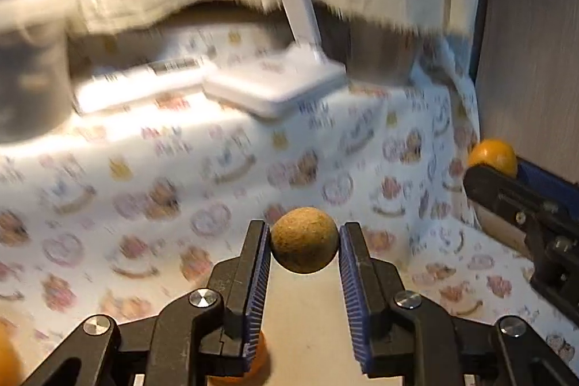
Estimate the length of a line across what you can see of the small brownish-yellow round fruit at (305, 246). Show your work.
True span ≈ 2.3 cm
Edge pixels: (302, 207), (308, 273)
Span in the image = √((308 − 302)² + (273 − 207)²) = 66 px
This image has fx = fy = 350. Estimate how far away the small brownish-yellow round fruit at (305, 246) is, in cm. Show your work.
Distance = focal length × true span ÷ span in the image = 350 × 2.3 ÷ 66 = 12.2 cm
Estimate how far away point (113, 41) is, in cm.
30.0
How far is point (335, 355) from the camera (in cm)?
22.3
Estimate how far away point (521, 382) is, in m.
0.046
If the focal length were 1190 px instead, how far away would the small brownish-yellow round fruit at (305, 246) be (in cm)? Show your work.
Distance = focal length × true span ÷ span in the image = 1190 × 2.3 ÷ 66 = 41.5 cm
